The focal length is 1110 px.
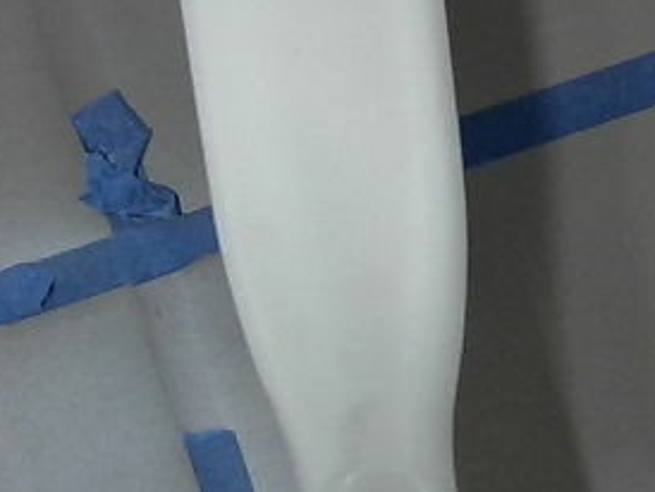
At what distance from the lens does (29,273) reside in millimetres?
222

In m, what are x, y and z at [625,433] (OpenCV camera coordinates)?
(0.058, 0.036, 0.211)

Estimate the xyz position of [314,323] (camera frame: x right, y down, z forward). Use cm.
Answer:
(-0.2, 1.1, 15.8)

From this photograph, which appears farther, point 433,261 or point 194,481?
point 194,481

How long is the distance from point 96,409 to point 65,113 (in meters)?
0.058

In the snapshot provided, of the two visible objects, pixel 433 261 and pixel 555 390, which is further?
pixel 555 390

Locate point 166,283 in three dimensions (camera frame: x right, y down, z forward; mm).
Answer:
(-31, 7, 219)

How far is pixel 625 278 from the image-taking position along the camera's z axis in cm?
21.1

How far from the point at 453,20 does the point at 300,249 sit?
7.6 cm

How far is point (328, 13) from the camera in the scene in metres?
0.159

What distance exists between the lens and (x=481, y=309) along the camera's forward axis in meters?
0.214

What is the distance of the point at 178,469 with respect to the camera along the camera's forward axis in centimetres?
22.0

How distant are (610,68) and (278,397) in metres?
0.096

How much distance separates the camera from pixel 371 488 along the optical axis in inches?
6.35

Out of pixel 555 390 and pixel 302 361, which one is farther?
pixel 555 390

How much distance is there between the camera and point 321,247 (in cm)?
15.8

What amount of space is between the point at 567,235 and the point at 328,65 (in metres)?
0.074

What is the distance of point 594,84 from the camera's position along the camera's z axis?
0.211 m

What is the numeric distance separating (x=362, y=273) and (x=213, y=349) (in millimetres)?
68

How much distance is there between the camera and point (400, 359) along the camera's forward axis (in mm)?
159

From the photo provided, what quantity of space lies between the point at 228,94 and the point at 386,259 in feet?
0.106
